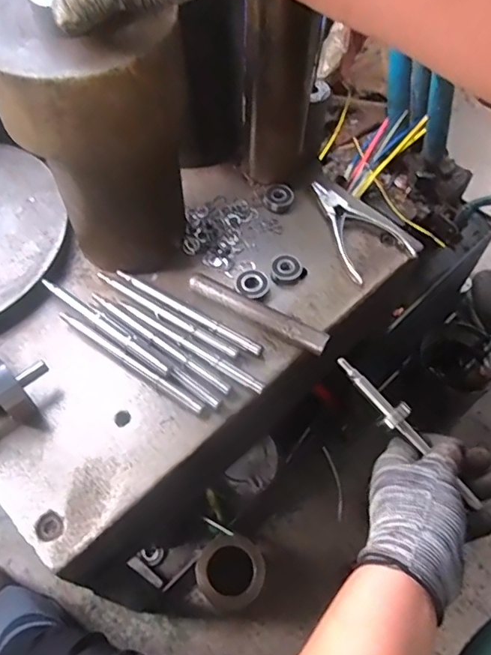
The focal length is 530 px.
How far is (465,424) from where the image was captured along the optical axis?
0.907 m

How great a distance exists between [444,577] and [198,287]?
31.0 cm

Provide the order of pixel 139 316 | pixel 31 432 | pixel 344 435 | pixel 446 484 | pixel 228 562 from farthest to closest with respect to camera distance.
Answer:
pixel 344 435 > pixel 228 562 > pixel 139 316 > pixel 31 432 > pixel 446 484

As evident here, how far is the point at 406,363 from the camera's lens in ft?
2.987

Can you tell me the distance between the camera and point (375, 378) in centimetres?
90.5

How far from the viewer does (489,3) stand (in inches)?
9.97

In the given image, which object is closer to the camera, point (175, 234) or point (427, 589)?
point (427, 589)

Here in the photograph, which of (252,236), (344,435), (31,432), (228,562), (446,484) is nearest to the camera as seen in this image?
(446,484)

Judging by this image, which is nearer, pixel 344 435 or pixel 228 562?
pixel 228 562

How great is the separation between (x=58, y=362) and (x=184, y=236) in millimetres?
177

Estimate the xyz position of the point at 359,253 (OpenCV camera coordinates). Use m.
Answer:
(0.115, -0.075, 0.547)

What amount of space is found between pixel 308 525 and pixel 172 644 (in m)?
0.265

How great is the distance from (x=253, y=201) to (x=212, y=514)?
18.65 inches

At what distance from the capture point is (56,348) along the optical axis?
1.595ft

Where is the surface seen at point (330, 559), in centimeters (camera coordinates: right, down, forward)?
(13.2, 36.4, 81.8)

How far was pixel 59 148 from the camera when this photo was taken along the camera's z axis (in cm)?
38.3

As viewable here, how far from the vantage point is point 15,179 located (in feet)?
1.845

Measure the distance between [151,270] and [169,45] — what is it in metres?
0.215

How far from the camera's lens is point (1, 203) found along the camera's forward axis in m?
0.548

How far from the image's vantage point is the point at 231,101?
1.844 ft

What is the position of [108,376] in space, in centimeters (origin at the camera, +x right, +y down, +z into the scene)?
(-12.4, 4.4, 47.0)

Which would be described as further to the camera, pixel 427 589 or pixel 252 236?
pixel 252 236

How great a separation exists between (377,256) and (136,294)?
0.245m
